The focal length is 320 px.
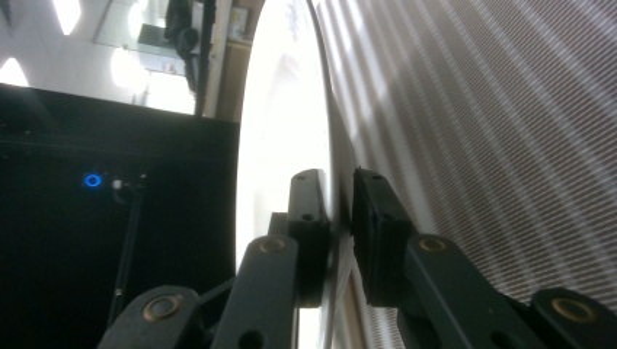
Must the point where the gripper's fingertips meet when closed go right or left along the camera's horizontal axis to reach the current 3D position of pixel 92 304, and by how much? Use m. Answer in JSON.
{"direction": "left", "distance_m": 0.684}

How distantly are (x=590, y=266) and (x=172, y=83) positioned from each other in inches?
124.36

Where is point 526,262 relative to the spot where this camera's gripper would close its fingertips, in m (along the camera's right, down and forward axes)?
(0.077, 0.026, 0.011)

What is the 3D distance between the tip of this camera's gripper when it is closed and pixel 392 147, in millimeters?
115

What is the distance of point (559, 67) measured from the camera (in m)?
0.117

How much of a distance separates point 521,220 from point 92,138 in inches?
64.53

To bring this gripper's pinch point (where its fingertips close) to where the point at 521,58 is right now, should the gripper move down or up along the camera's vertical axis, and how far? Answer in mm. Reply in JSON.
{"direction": "up", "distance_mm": 57}

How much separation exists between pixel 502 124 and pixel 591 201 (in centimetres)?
4.6

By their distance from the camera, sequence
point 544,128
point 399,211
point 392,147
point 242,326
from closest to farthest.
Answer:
point 242,326 → point 399,211 → point 544,128 → point 392,147

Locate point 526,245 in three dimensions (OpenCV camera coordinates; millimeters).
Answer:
(86, 27, 123)

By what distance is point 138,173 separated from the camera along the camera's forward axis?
4.181 feet

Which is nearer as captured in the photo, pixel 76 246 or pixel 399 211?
pixel 399 211

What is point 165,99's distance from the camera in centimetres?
287.7

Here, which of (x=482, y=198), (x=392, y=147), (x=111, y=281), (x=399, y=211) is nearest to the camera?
(x=399, y=211)

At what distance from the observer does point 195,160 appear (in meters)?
1.274

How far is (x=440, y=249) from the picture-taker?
0.223ft

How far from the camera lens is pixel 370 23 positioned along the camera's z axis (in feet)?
0.832

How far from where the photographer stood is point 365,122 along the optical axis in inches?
9.83

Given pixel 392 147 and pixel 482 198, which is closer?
pixel 482 198

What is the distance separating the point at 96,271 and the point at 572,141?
127.2cm

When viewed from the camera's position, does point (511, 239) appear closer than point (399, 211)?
No

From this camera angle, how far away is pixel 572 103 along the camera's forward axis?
4.39 inches

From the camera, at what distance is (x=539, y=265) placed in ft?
0.388

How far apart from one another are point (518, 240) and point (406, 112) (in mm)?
102

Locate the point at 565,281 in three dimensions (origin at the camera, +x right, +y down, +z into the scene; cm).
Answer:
(9.1, 3.7, 11.0)

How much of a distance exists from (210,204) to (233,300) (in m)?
1.204

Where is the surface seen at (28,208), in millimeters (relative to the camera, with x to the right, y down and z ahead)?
(-1035, 123, 1163)
